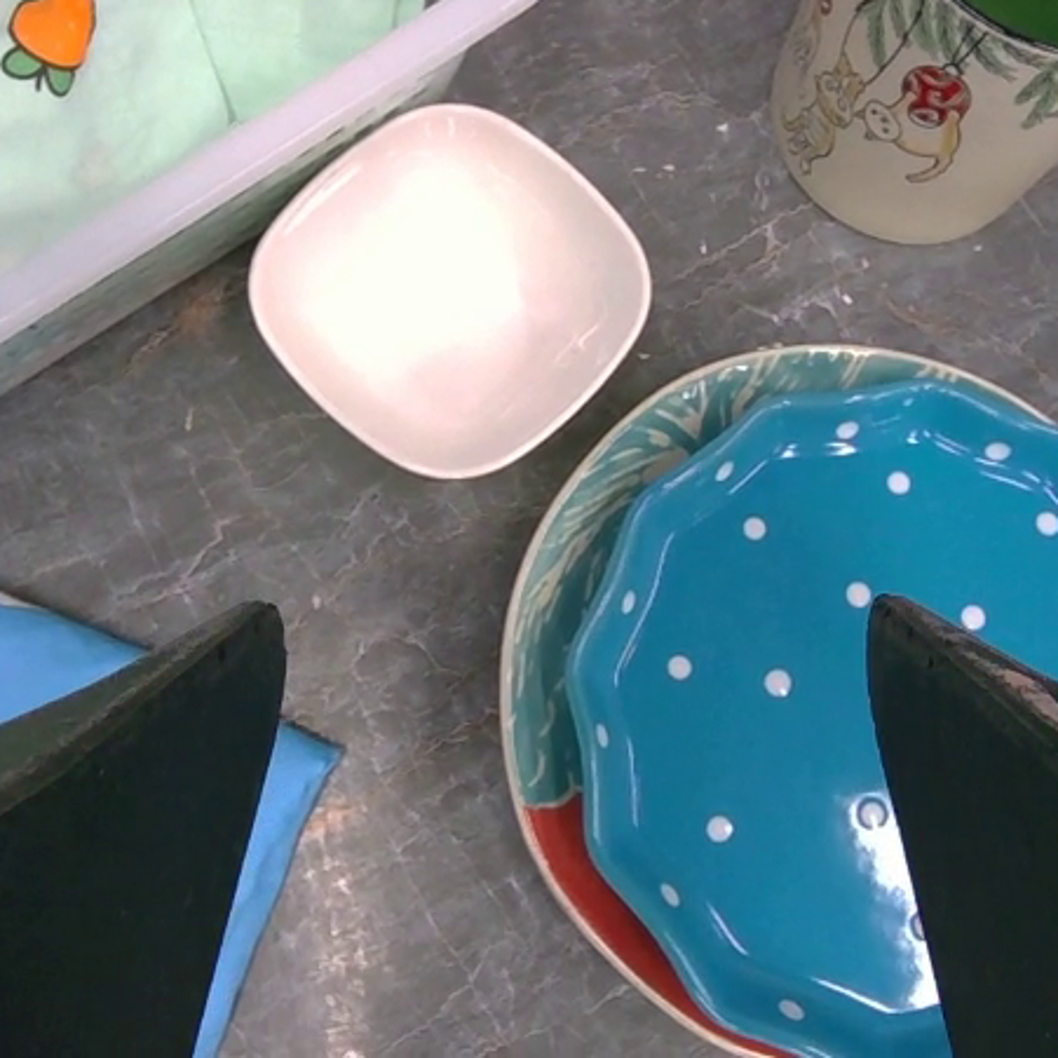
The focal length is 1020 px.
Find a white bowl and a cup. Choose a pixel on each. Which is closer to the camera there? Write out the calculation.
White bowl: pixel (446, 270), depth ≈ 32.2 cm
Cup: pixel (979, 38), depth ≈ 25.9 cm
Comparison: 25.9 < 32.2
Closer: cup
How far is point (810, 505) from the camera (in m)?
0.311
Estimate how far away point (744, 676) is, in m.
0.298
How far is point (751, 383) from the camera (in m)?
0.319
